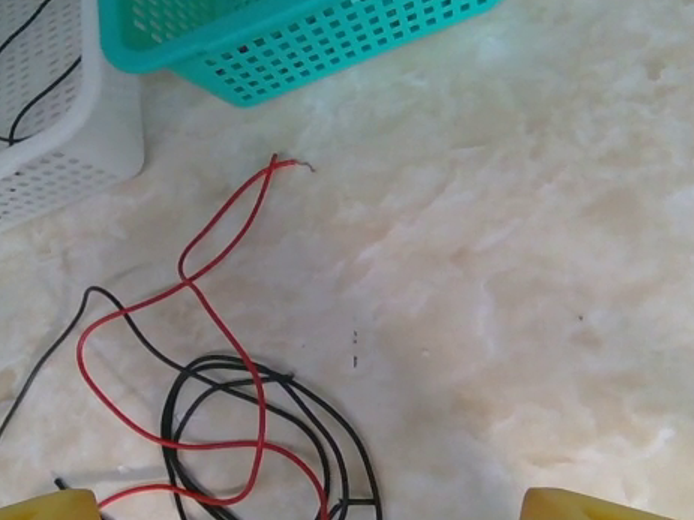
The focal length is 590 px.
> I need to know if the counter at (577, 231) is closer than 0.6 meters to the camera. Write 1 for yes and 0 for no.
1
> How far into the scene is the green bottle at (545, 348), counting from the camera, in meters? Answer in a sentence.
No green bottle in view, so I can't say.
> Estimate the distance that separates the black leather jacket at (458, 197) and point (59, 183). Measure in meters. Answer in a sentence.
I can't answer that: there isn't a black leather jacket in the photo.
